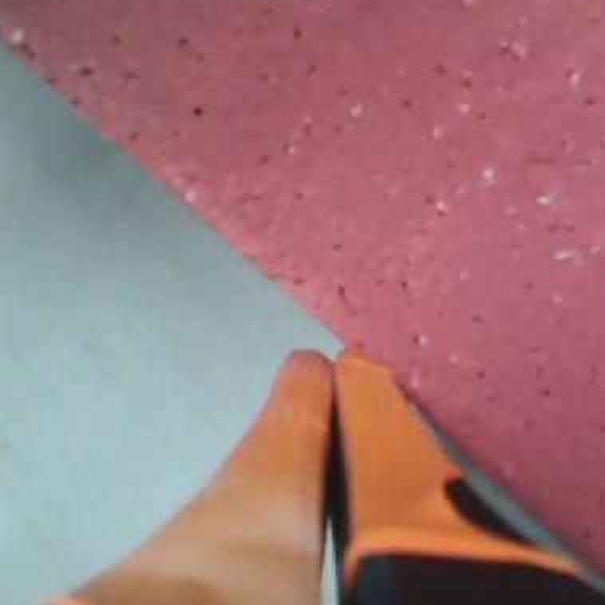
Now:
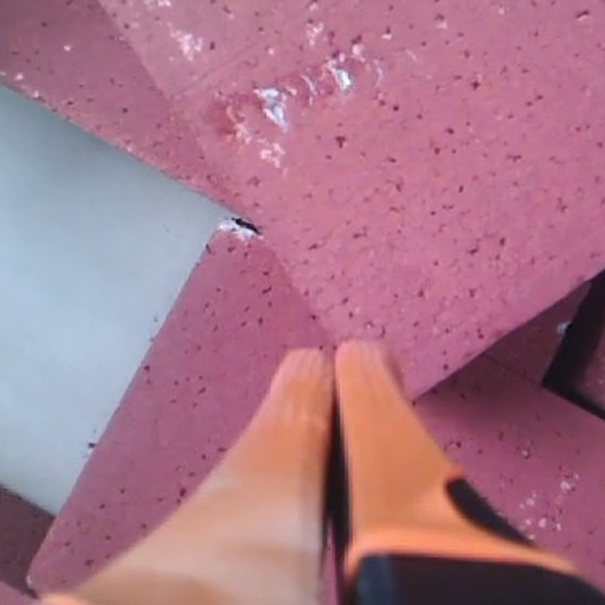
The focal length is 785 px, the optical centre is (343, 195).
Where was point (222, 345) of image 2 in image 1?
out of view
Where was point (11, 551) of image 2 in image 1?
out of view
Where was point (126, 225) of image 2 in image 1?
out of view
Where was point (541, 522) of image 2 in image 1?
out of view
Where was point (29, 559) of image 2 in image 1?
out of view
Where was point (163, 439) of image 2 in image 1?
out of view
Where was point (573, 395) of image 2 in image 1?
out of view
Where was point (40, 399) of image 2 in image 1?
out of view
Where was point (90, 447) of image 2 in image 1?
out of view
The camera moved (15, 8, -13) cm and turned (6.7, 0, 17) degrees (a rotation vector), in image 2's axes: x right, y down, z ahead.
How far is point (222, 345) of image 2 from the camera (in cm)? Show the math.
Same point in image 1: out of view, so can't triangulate
Depth by eye ≈ 22.8 cm
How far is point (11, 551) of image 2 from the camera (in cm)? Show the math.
Same point in image 1: out of view, so can't triangulate
Depth by eye ≈ 23.9 cm
